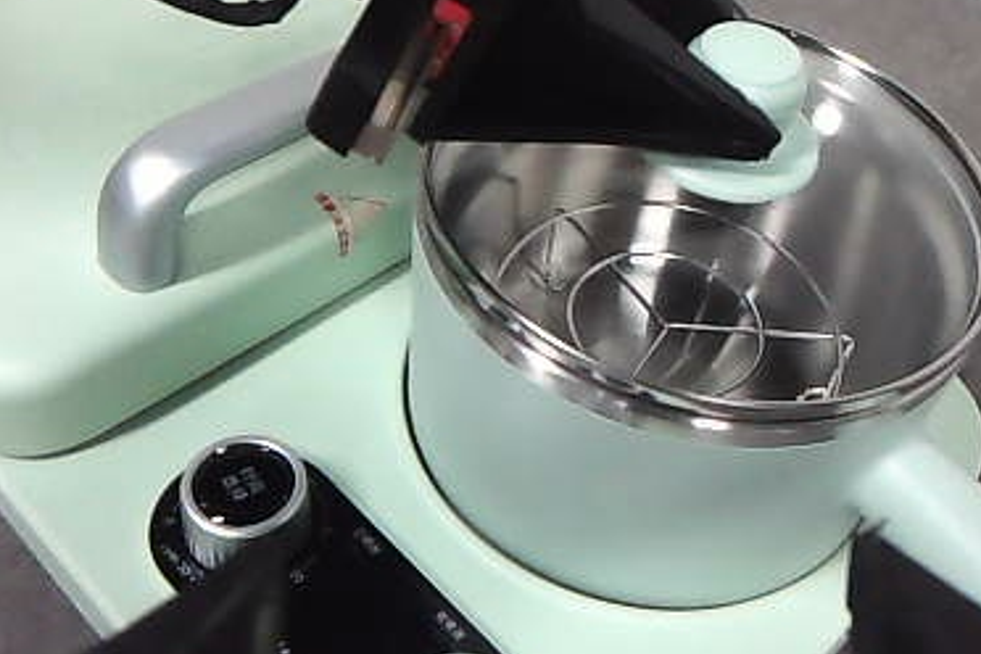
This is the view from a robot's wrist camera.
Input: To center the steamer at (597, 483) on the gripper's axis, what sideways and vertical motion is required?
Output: right 8 millimeters and down 79 millimeters
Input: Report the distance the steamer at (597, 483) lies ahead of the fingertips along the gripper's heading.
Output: approx. 154 millimeters
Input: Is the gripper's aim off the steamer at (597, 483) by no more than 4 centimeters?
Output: no
